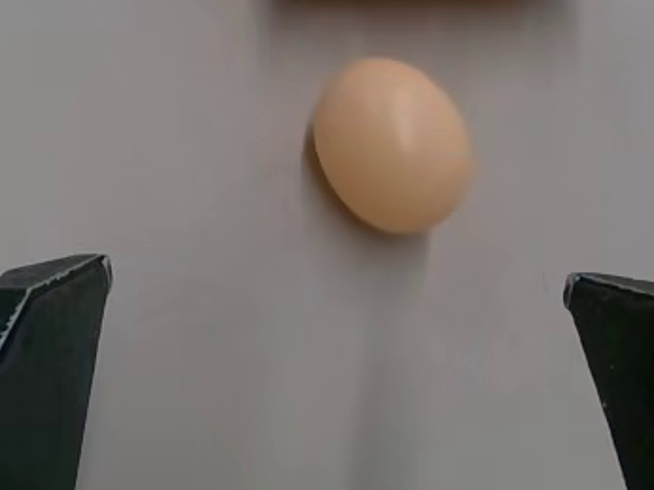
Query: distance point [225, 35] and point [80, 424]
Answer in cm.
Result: Approx. 13.6 centimeters.
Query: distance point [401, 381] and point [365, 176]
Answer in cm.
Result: Approx. 5.1 centimeters.
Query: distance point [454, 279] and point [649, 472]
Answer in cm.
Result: Approx. 12.0 centimeters.
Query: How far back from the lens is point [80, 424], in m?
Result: Approx. 0.089 meters.
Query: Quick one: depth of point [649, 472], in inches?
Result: Approx. 3.3 inches.
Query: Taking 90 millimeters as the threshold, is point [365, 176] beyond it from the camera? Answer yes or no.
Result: Yes.
